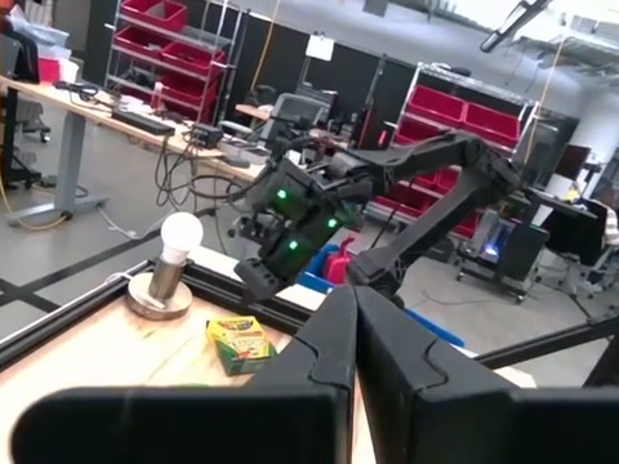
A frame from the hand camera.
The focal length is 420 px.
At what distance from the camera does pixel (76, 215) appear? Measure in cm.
~271.6 cm
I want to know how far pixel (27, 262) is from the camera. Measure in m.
~2.103 m
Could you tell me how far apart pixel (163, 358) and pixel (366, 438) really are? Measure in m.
~0.281 m
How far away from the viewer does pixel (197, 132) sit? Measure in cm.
~207.1 cm
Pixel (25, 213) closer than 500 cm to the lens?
yes
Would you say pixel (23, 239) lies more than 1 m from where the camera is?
yes
